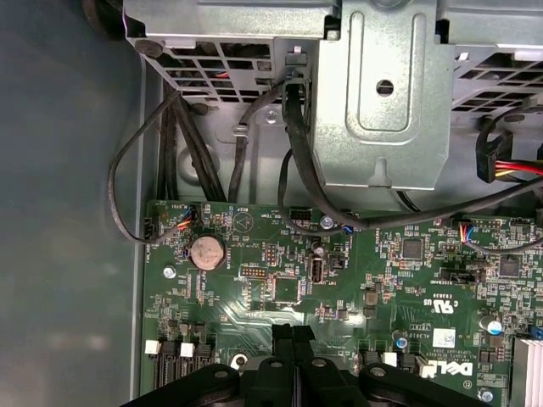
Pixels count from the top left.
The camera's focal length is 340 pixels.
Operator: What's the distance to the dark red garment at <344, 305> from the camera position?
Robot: not found
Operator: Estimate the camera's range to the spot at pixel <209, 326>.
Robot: 20.6 cm
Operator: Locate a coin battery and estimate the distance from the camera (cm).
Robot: <205, 251>, 19.9 cm
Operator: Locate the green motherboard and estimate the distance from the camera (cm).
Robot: <280, 292>, 20.4 cm
